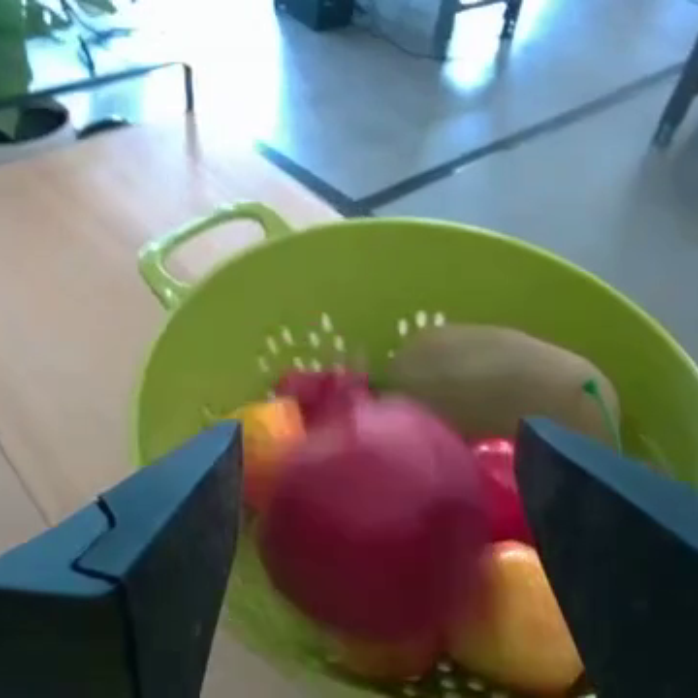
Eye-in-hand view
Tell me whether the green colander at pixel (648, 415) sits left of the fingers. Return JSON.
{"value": false}
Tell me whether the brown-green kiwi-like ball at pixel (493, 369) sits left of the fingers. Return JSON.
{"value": false}
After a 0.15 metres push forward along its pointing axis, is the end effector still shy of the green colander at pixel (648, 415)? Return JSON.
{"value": false}
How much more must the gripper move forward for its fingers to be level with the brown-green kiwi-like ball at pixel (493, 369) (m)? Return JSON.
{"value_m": 0.07}
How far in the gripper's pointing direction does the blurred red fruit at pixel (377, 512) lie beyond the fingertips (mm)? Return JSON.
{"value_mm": 6}
